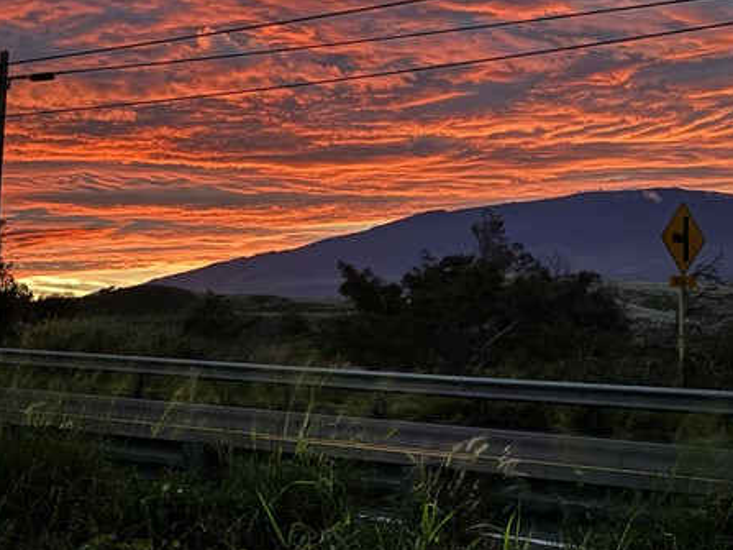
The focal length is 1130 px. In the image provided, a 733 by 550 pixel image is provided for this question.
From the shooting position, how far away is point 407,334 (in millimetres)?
26037

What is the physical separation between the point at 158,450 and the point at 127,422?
500 millimetres

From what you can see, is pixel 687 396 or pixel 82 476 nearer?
pixel 82 476

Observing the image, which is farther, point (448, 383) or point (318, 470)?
point (448, 383)

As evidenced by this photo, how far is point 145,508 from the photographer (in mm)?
5926

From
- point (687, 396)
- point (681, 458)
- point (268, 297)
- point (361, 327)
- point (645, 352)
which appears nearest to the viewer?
point (681, 458)

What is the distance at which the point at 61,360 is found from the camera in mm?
16138

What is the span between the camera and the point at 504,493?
6108 millimetres

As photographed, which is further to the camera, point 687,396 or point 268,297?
point 268,297

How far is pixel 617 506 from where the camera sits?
19.7 ft

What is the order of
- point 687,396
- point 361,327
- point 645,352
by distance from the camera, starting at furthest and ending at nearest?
point 361,327 → point 645,352 → point 687,396

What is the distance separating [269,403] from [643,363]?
690 cm

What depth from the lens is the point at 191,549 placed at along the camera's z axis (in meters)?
5.61

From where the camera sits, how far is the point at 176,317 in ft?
117

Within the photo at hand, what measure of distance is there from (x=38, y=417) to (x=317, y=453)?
2.15 meters

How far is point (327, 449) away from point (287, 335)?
25.9 meters

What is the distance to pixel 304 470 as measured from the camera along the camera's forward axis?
6.33m

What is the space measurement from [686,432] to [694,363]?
616 centimetres

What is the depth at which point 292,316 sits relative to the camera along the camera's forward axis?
121 ft

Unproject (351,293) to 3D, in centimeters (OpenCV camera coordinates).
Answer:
(-40, 49, 3072)

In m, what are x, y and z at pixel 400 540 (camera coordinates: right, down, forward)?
(0.15, 1.15, 4.87)

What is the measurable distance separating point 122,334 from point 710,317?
1499cm

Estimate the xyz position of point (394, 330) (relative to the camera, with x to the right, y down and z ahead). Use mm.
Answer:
(646, 1291, 26031)
